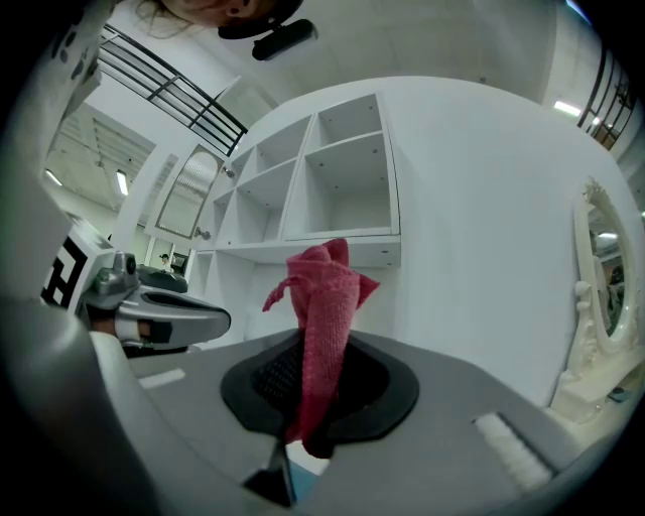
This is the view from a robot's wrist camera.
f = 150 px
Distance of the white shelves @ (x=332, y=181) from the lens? 54.0 centimeters
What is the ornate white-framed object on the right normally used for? Looking at your reflection
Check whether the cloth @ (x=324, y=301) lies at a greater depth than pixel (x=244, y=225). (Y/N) N
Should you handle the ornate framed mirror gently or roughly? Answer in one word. Gently
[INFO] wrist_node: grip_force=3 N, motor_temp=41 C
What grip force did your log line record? 3 N
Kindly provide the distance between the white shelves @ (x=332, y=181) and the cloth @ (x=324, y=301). 54.4 centimeters
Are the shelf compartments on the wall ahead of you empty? Yes, they look empty.
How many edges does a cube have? A cube has twelve edges.
